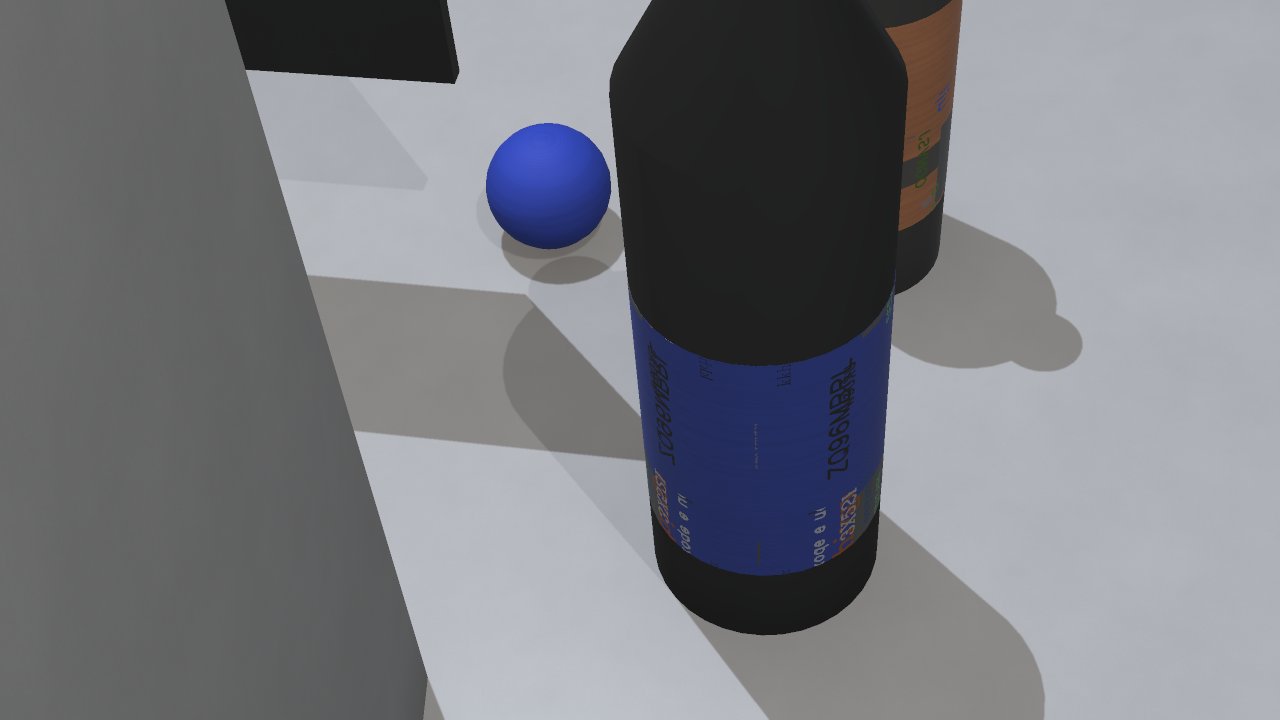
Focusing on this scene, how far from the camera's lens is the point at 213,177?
0.401 m

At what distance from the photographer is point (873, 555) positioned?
66.0 centimetres

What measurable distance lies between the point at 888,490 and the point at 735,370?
17.6 cm

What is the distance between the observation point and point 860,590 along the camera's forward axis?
0.660 metres

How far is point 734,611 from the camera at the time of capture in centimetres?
64.3

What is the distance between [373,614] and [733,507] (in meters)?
0.128

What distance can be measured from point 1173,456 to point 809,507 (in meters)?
0.187

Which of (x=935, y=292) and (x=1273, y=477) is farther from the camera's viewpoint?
(x=935, y=292)

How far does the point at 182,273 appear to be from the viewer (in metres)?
0.377

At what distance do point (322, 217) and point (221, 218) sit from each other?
16.50 inches

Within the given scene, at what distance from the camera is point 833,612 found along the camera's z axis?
0.653 metres

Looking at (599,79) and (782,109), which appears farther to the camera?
(599,79)

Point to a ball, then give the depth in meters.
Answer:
(548, 186), 0.755 meters

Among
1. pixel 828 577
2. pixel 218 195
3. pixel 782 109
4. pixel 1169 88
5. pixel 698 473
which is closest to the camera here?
pixel 218 195

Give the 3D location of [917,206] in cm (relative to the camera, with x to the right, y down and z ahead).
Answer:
(11.8, -6.5, 72.9)

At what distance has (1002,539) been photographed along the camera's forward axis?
0.673 m

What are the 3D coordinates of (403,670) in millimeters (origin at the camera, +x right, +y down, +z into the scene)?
(-83, 109, 604)

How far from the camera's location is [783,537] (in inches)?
23.78
